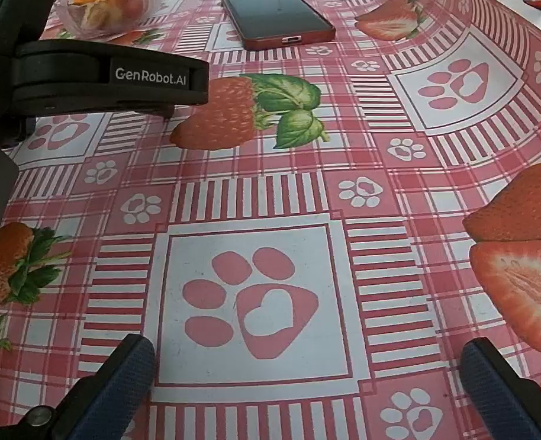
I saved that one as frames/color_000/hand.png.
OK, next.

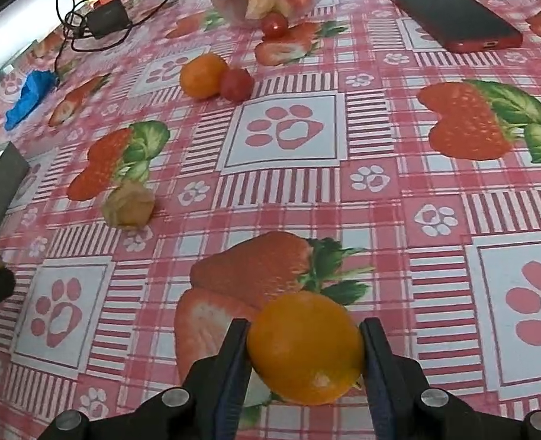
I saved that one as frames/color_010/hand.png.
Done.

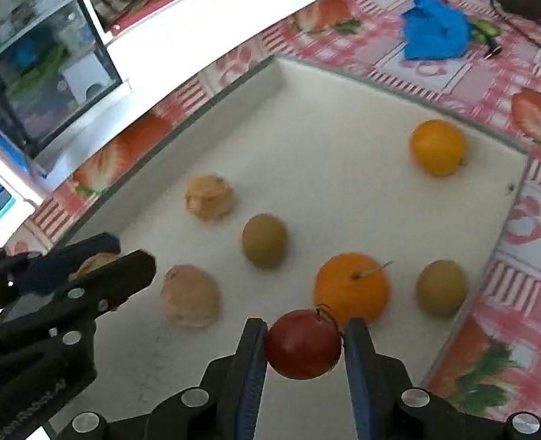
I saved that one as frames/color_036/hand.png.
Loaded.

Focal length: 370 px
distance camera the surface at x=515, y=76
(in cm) 26.7cm
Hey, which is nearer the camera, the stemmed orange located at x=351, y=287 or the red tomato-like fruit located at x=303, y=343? the red tomato-like fruit
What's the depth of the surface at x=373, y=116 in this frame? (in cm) 25.0cm
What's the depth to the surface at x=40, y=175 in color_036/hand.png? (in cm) 117.6cm
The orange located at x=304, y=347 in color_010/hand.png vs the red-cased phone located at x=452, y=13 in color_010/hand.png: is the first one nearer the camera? yes
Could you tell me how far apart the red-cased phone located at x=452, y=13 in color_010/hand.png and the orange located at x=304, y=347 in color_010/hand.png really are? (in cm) 30.7cm
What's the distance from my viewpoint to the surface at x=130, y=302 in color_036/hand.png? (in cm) 20.5cm
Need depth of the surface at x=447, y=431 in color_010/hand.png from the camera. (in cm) 6.0cm
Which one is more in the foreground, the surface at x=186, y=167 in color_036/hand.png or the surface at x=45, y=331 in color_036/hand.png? the surface at x=45, y=331 in color_036/hand.png
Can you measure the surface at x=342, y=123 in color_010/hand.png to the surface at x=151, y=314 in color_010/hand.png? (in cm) 14.9cm
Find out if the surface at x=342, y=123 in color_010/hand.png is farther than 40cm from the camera no
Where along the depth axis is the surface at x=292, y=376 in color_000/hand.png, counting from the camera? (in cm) 10.7cm
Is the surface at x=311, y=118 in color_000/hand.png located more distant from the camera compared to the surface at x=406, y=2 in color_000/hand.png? no
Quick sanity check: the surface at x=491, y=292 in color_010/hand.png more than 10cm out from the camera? yes
